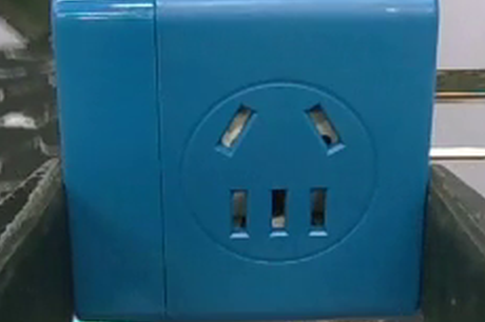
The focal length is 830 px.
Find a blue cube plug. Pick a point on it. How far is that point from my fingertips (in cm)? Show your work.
Where the fingertips would meet: pixel (249, 184), depth ≈ 14.9 cm
Blue cube plug: pixel (247, 76), depth ≈ 12.6 cm
Ahead = object depth - fingertip depth = 12.6 - 14.9 = -2.3 cm
Right of the fingertips ≈ 0.0 cm
Down from the fingertips ≈ -1.9 cm
Distance = sqrt(ahead^2 + right^2 + down^2) = sqrt((-2.3)^2 + 0.0^2 + (-1.9)^2) = 3.0 cm
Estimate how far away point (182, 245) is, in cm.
13.3
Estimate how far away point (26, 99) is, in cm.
78.1
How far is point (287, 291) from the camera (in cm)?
13.6
